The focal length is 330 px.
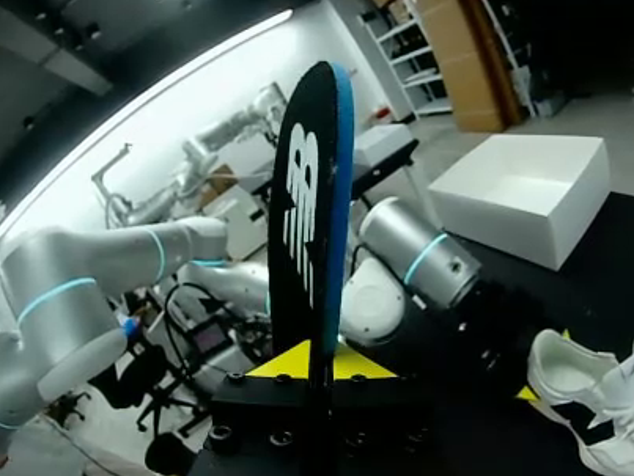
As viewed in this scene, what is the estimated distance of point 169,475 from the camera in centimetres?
129.6

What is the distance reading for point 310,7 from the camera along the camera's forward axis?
4.227 metres

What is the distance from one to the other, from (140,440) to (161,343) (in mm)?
858

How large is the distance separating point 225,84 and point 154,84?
3.386 ft

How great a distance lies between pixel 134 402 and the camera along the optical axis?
5.887ft

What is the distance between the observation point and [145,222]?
5.393 ft

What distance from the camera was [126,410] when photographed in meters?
2.436

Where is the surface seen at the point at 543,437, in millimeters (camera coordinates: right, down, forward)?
(305, 278, 314)

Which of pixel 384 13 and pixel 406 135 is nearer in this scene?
pixel 406 135

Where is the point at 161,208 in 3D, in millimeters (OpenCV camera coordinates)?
(-848, -157, 1671)

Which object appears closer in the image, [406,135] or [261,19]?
[406,135]

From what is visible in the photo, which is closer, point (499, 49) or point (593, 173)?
point (593, 173)

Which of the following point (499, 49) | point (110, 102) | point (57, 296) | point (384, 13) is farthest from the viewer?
point (384, 13)

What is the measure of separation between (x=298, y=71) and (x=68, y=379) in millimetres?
4911

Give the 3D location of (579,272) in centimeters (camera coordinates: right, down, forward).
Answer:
(50.1, 7.2, 49.0)

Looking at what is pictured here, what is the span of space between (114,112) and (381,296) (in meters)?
4.958

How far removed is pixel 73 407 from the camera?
9.810 feet

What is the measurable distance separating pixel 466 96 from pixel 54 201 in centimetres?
581.9

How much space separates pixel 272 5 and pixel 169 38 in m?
1.618

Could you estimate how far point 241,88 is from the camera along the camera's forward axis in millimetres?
4310

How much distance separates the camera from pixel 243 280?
0.635 meters

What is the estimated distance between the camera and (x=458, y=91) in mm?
3263

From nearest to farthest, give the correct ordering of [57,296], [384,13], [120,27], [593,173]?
1. [57,296]
2. [593,173]
3. [120,27]
4. [384,13]
